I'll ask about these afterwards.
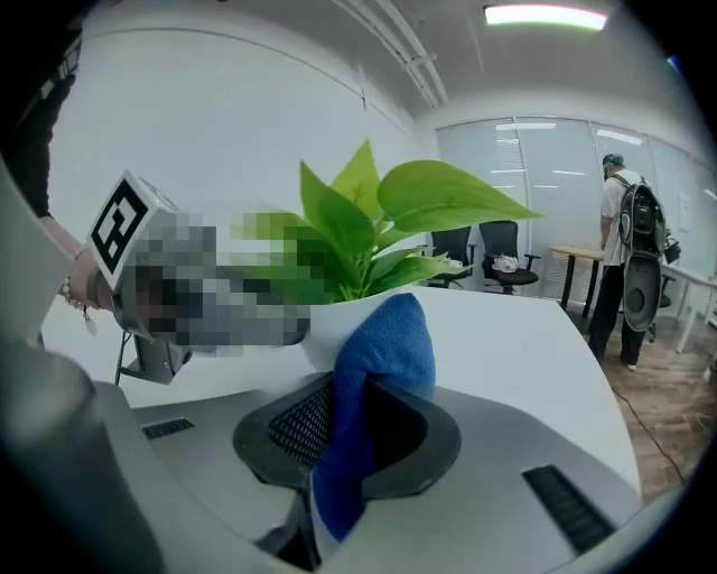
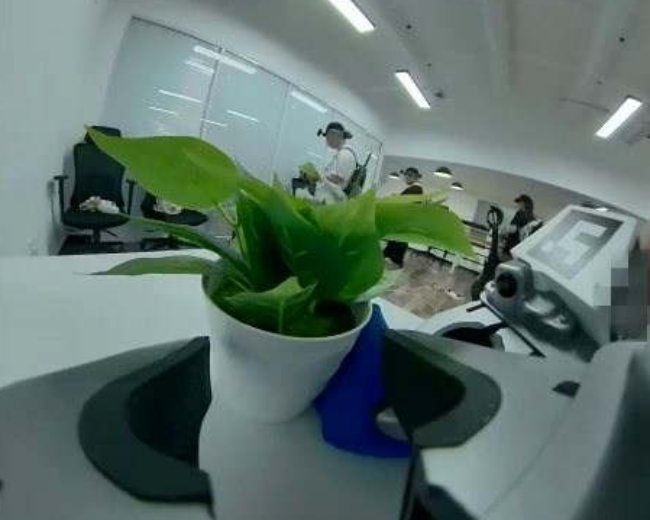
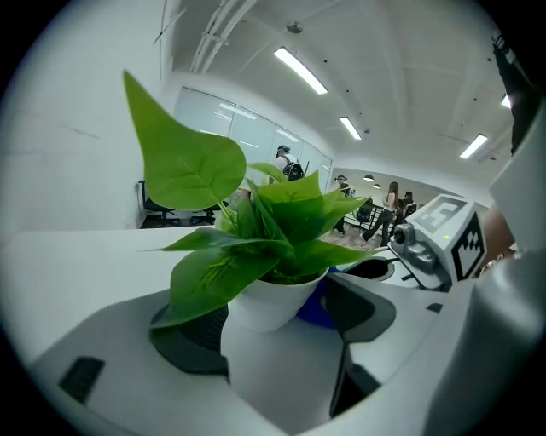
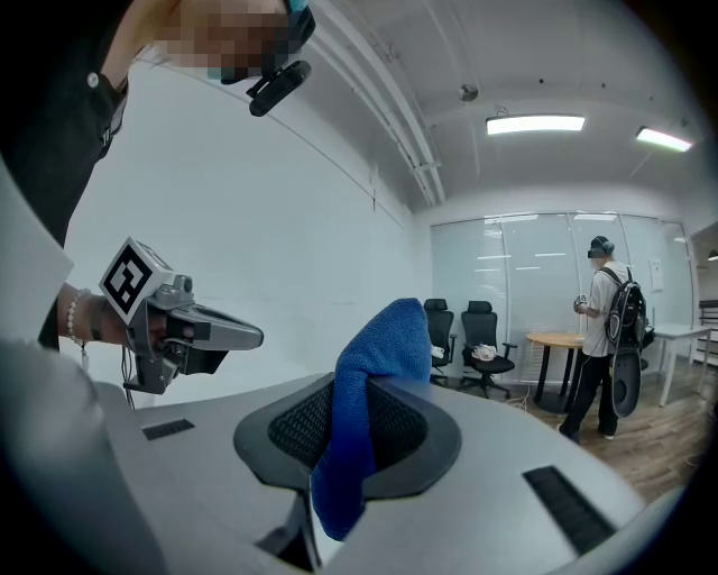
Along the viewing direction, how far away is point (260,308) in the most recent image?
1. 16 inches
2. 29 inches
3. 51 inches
2
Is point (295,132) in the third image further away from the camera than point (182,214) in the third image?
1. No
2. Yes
2
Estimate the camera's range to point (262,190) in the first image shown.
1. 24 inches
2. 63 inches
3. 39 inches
1
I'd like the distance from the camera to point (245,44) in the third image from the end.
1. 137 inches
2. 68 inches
2
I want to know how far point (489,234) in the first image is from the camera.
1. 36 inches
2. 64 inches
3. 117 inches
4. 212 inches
2
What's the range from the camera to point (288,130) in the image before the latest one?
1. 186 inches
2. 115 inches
2
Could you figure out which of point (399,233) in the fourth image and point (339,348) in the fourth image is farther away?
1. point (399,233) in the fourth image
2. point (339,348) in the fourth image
1
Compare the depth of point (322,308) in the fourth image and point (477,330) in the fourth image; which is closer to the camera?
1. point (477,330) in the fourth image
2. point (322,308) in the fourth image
2
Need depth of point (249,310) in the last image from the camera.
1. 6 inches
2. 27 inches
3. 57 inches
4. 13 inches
2
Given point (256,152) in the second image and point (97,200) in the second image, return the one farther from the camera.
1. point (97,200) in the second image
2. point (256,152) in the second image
2
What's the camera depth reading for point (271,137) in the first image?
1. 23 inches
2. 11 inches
1
